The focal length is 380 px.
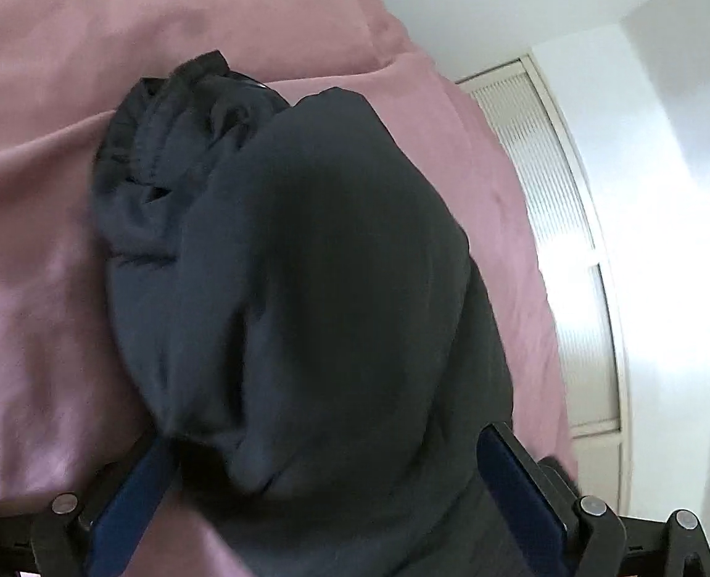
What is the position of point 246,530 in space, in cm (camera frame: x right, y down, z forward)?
(-3.3, 7.6, 9.6)

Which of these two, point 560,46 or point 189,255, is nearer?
point 189,255

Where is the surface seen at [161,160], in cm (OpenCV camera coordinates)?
(-5.5, -3.8, 9.4)

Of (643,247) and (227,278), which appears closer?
(227,278)

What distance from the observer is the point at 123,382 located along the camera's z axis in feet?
0.284

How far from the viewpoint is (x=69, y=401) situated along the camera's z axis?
0.072 metres

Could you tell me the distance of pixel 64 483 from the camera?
2.45 inches

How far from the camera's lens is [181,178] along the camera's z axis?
9.4 cm

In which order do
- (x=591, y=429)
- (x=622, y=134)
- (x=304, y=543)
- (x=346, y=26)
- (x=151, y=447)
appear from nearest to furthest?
(x=151, y=447) < (x=304, y=543) < (x=346, y=26) < (x=622, y=134) < (x=591, y=429)

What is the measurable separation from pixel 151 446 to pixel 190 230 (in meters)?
0.058

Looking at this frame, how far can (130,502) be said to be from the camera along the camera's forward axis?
64mm

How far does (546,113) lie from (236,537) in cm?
153.0

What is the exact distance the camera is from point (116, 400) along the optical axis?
83mm

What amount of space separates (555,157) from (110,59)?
146.5cm

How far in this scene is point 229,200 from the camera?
0.089m

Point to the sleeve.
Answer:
[298,280]

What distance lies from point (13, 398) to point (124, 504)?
1.47 inches

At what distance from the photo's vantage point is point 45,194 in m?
0.074
